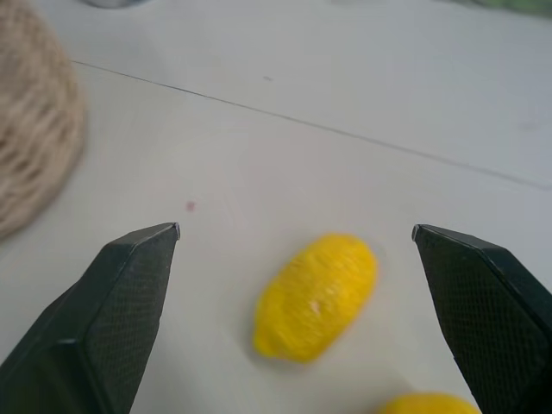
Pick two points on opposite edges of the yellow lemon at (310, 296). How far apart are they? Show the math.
Actual size ≈ 4.1 cm
Opposite edges: (282, 270), (344, 329)
Size in the image = √((344 - 282)² + (329 - 270)²) = 86 px
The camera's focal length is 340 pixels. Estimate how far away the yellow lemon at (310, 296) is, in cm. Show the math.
Distance from the camera = focal length × actual size / size in the image = 340 × 4.1 / 86 = 16.2 cm
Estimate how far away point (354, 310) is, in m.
0.165
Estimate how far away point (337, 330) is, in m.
0.159
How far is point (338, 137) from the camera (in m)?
0.281
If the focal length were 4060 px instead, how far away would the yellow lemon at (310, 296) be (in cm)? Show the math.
Distance from the camera = focal length × actual size / size in the image = 4060 × 4.1 / 86 = 193.6 cm
